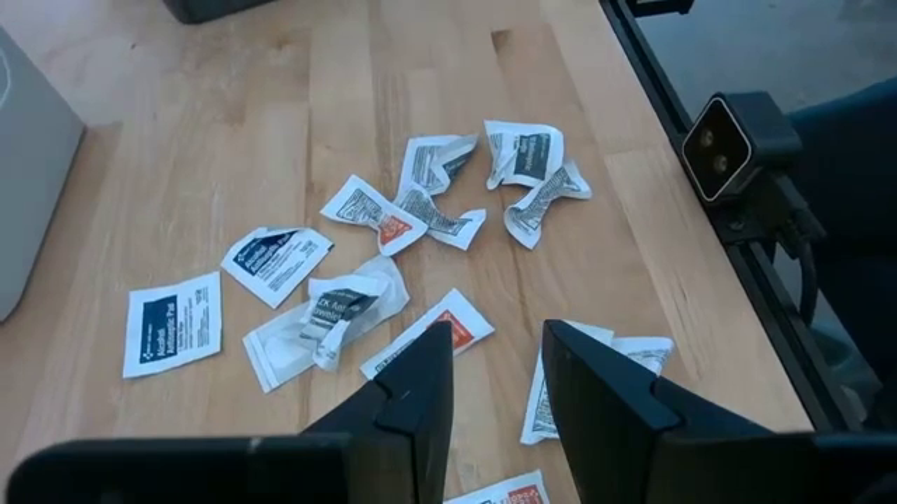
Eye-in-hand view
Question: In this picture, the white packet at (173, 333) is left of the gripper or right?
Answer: left

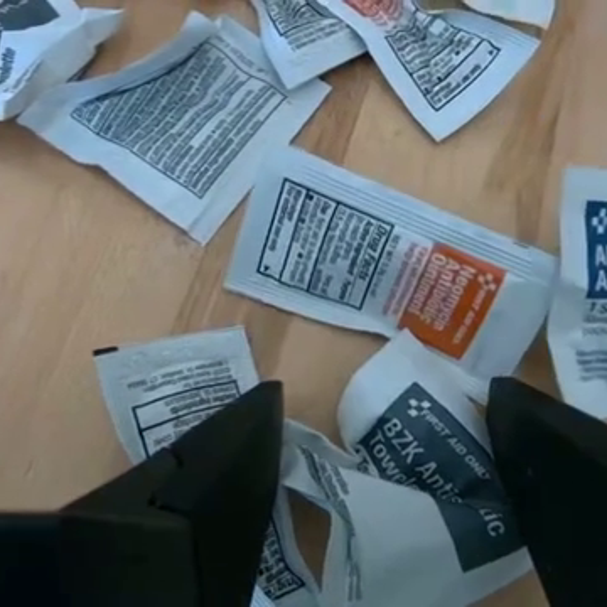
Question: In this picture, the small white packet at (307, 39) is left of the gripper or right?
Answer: left

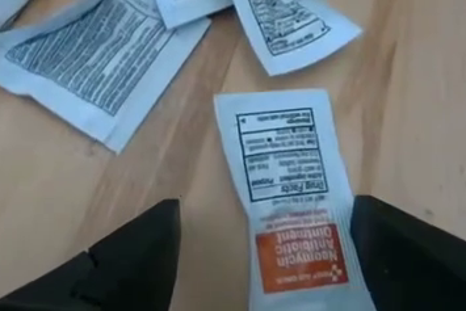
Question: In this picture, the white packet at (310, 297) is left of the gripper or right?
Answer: right

